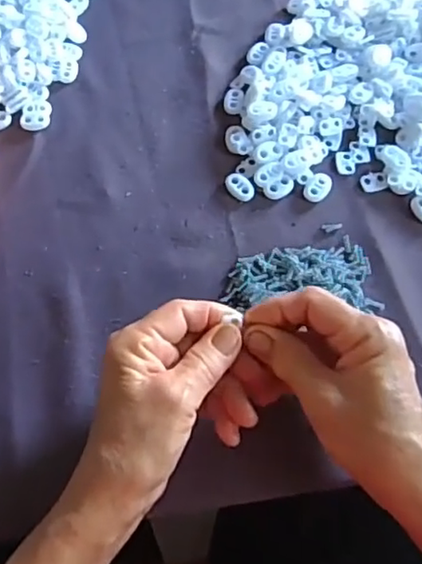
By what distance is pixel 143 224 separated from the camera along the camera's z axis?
1.351ft

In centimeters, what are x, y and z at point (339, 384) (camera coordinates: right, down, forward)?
(6.1, 4.6, 31.7)

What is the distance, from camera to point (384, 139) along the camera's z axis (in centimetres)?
43.8

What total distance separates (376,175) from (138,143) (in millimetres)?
175

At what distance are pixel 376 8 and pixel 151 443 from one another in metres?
0.377

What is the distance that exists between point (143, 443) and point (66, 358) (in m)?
0.101

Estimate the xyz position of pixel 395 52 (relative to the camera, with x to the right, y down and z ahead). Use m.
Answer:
(0.148, -0.185, 0.457)

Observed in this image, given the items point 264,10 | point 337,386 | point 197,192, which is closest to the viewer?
point 337,386

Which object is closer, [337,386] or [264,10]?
[337,386]

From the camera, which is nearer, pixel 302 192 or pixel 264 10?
pixel 302 192

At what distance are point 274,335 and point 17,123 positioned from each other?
0.828 feet

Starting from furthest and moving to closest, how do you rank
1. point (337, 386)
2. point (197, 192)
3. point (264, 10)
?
point (264, 10), point (197, 192), point (337, 386)

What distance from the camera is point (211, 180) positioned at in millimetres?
423

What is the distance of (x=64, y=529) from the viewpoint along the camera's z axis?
0.984ft

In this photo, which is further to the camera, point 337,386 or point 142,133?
point 142,133

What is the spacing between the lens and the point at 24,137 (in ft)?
1.393

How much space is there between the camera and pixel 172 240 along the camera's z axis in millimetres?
409

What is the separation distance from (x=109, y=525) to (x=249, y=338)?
115 millimetres

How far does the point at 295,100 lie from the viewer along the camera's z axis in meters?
0.430

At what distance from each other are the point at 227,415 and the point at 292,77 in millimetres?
250

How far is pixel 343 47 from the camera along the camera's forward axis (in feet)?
1.486

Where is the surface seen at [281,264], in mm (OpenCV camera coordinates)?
(46, -16, 404)

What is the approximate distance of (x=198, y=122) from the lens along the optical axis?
43.6 cm
